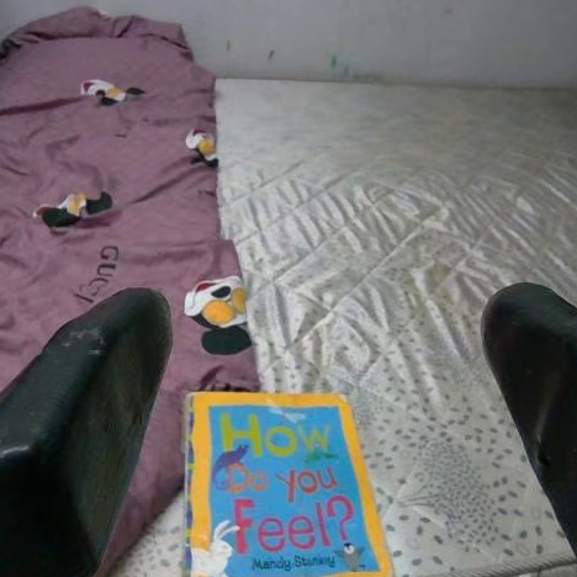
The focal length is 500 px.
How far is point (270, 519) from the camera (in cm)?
40.0
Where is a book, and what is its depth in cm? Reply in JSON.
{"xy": [282, 508], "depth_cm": 40.9}
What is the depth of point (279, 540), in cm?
38.8
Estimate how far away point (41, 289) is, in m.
0.581
